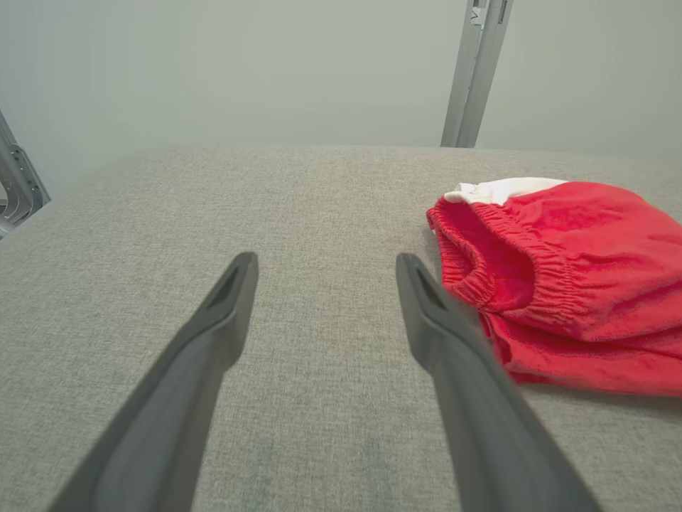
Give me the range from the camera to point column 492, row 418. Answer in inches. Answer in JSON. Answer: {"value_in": 2.6}
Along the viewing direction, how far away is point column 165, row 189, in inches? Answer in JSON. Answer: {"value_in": 13.0}
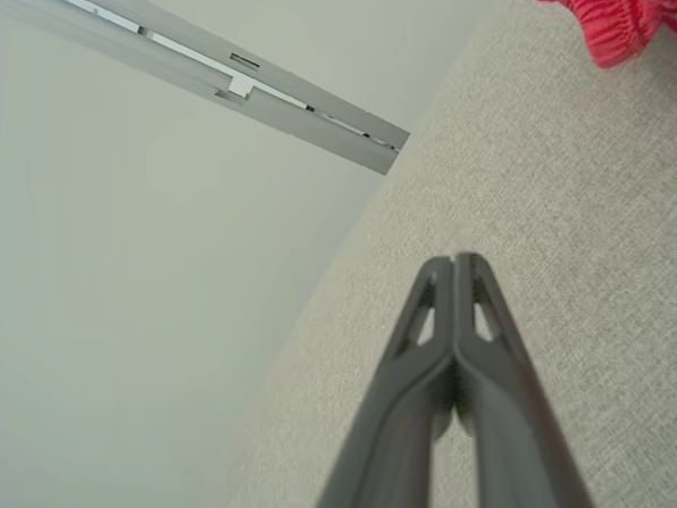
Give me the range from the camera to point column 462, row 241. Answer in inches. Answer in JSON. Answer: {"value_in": 11.0}
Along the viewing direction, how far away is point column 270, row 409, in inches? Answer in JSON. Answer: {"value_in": 19.6}
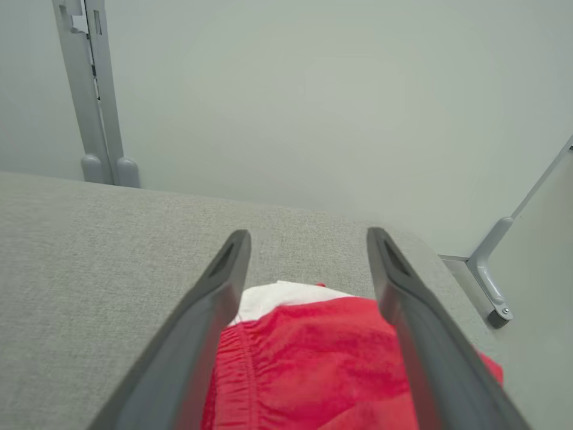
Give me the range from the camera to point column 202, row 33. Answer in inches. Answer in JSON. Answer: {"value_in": 19.9}
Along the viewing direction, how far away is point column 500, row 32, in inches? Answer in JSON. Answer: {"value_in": 20.4}
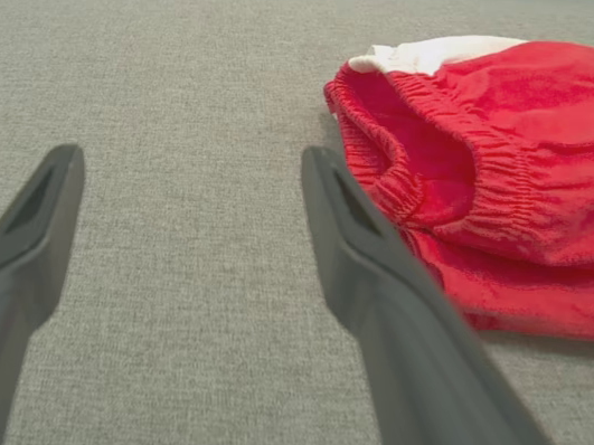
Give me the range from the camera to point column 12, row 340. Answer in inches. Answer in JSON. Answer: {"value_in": 2.7}
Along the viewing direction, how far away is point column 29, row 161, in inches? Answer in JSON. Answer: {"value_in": 9.4}
